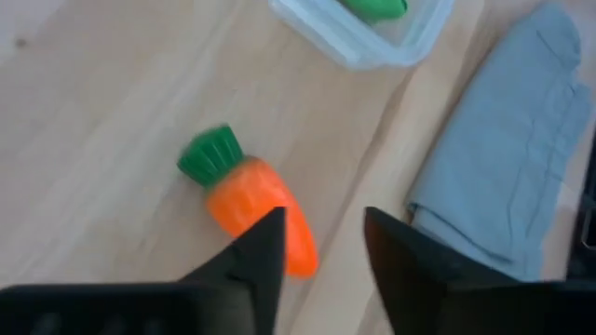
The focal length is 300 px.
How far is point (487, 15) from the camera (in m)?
0.306
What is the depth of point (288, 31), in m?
0.211
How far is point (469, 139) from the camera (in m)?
0.248
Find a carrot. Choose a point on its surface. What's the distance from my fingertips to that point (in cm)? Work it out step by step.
Where the fingertips would meet: pixel (328, 223), depth ~ 11.0 cm
Carrot: pixel (243, 184), depth ~ 15.5 cm
Ahead = object depth - fingertip depth = 15.5 - 11.0 = 4.5 cm
Right of the fingertips ~ -3.9 cm
Down from the fingertips ~ -1.2 cm
Distance = sqrt(ahead**2 + right**2 + down**2) = sqrt(4.5**2 + (-3.9)**2 + (-1.2)**2) = 6.1 cm
